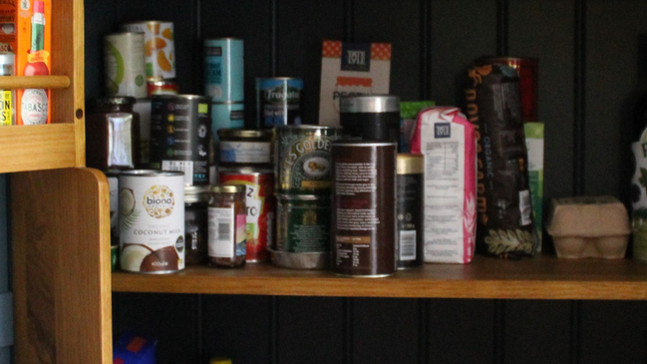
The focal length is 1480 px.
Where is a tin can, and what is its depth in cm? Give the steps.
Pixel: (363, 208)
Edges: (363, 143), (363, 276)
Span in pixels = 276 - 143 = 133 px
Actual span ~ 15.1 cm
Depth = focal length * actual span / span in pixels = 1480 * 15.1 / 133 = 168.0 cm
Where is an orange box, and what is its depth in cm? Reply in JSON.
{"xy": [26, 46], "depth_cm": 151.0}
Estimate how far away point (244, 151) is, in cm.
176.6
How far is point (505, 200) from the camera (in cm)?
178.1
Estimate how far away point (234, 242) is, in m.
1.720
